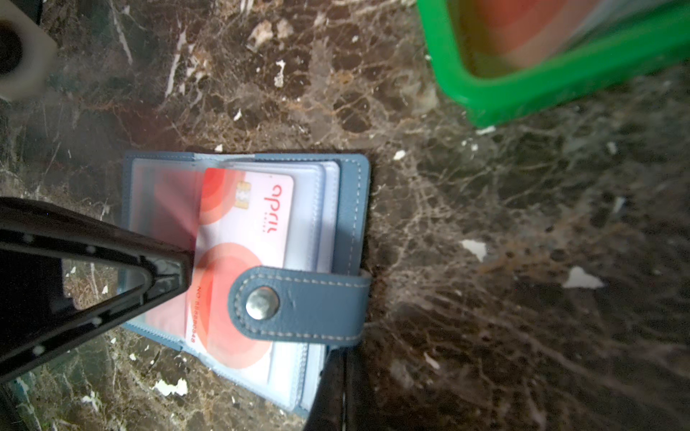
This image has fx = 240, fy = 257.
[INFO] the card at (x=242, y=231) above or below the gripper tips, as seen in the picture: above
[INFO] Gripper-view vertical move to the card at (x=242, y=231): up
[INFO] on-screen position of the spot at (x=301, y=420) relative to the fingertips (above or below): below
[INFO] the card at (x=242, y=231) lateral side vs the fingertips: left
